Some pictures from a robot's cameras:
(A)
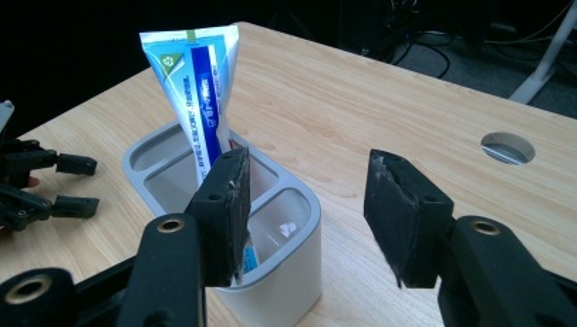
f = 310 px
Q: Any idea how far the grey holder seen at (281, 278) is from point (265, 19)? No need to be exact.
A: I'd say 53 inches.
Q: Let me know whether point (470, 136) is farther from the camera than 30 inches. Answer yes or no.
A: no
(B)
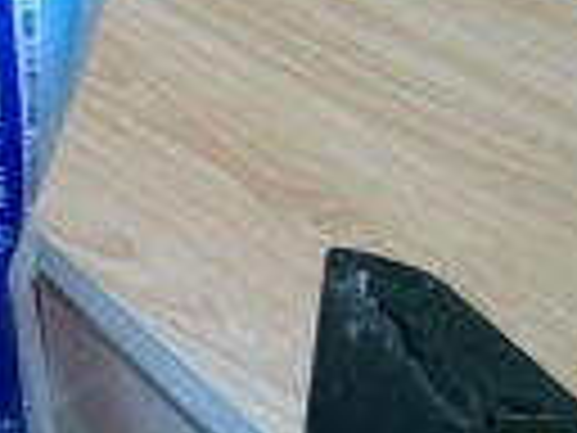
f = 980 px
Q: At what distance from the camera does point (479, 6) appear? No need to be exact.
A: Maybe 17 inches.
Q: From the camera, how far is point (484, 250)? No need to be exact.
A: Close to 14 inches.
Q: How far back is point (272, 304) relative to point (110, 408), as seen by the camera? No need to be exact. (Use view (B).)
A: By about 6 inches.
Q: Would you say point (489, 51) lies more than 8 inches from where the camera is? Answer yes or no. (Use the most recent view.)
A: yes
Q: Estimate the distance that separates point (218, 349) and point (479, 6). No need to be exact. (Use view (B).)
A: It comes to 8 inches.
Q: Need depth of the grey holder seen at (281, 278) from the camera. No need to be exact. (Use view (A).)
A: Close to 7 inches.
